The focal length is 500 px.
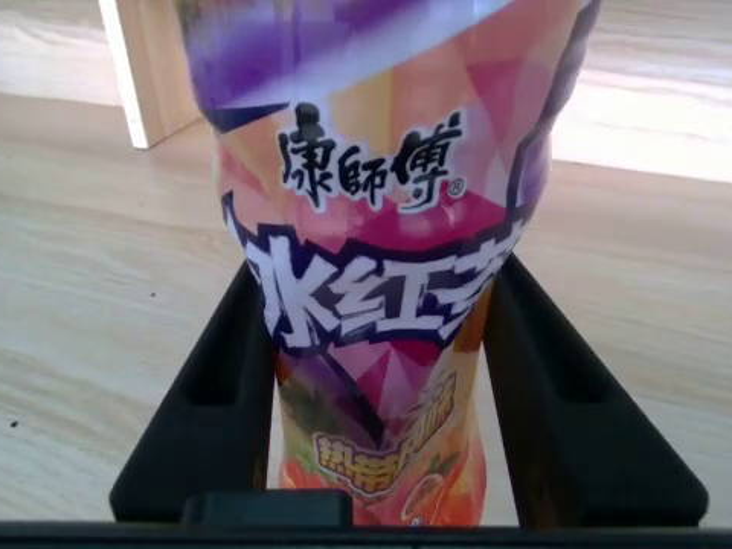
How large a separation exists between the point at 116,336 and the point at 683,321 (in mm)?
322

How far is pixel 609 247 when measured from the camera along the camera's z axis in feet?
1.17

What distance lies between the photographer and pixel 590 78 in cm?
41.6

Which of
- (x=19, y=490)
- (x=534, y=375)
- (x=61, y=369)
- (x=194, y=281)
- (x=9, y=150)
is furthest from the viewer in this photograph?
(x=9, y=150)

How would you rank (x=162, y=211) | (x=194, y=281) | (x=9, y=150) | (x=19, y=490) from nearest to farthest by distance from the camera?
(x=19, y=490), (x=194, y=281), (x=162, y=211), (x=9, y=150)

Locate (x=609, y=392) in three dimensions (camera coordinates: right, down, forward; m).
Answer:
(0.039, 0.019, 0.081)

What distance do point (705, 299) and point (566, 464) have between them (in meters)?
0.30

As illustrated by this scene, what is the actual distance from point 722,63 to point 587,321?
0.25 m

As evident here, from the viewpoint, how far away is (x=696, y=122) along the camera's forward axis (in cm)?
41.4

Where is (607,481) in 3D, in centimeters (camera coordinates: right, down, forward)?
(3.2, 2.8, 6.8)

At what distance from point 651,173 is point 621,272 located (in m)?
0.17

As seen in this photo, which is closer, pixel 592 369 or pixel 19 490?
pixel 592 369

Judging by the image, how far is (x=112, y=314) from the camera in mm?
285

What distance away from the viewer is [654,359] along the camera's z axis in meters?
0.27

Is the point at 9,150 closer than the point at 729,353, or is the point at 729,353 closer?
the point at 729,353

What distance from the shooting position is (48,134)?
0.52 meters

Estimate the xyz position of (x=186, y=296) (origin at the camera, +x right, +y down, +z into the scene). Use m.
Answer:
(-0.109, 0.014, 0.300)

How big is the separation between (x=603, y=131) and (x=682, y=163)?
71 mm

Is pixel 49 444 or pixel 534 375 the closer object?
pixel 534 375

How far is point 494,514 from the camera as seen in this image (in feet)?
0.64

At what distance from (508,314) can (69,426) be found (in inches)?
8.39

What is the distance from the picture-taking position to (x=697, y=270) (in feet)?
1.10

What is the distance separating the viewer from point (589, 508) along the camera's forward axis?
0.07 meters
